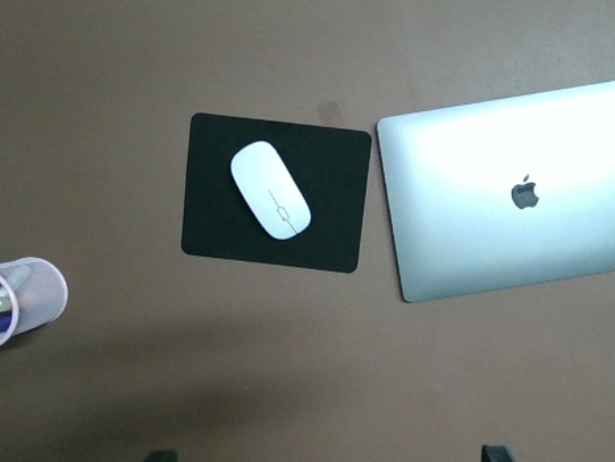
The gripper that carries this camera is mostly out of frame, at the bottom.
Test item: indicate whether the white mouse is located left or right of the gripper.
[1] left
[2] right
1
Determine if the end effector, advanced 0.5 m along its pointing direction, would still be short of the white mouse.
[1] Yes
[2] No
2
